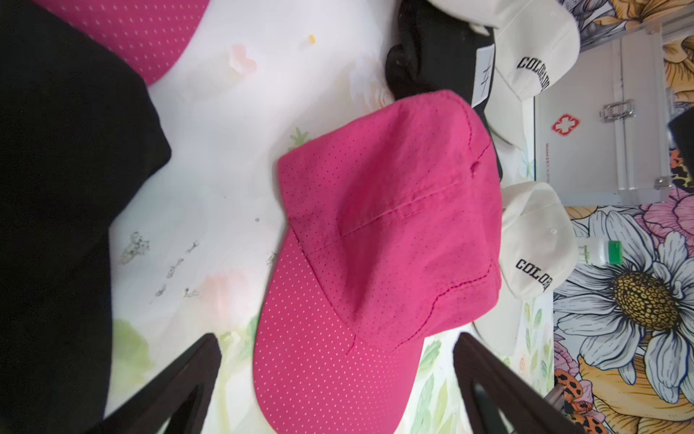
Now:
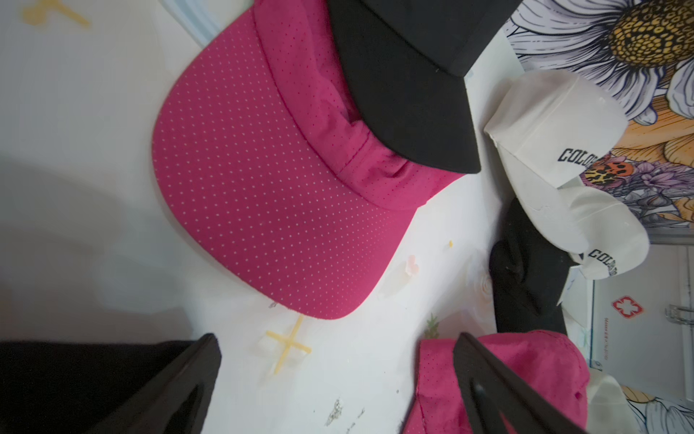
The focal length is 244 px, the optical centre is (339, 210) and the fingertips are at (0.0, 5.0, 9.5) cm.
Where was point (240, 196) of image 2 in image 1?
out of view
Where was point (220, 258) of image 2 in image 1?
out of view
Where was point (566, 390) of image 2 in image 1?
[442, 139]
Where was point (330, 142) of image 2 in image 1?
out of view
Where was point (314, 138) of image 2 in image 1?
out of view
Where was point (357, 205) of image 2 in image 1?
out of view
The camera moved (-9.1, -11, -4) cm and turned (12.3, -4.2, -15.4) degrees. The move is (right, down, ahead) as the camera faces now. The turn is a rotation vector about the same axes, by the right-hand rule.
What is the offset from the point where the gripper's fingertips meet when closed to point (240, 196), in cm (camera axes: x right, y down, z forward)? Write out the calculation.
Same point in image 1: out of view, so can't triangulate
Estimated depth ≈ 12.4 cm
Right of the camera = (x − centre x) × depth ÷ focal length = (240 − 339) × 12.4 ÷ 244 = -5.0 cm
Down from the camera = (y − centre y) × depth ÷ focal length = (196 − 210) × 12.4 ÷ 244 = -0.7 cm
From the fingertips = (right, down, depth) − fingertips = (-5.0, -0.7, 12.4) − (0.0, 5.0, 9.5) = (-5.0, -5.7, 2.9) cm
Would the fingertips close on that exact spot? no
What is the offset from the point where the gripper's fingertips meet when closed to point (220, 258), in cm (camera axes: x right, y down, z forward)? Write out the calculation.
Same point in image 1: out of view, so can't triangulate
Estimated depth ≈ 11.8 cm
Right of the camera = (x − centre x) × depth ÷ focal length = (220 − 339) × 11.8 ÷ 244 = -5.8 cm
Down from the camera = (y − centre y) × depth ÷ focal length = (258 − 210) × 11.8 ÷ 244 = 2.3 cm
From the fingertips = (right, down, depth) − fingertips = (-5.8, 2.3, 11.8) − (0.0, 5.0, 9.5) = (-5.8, -2.7, 2.3) cm
Would the fingertips close on that exact spot? no
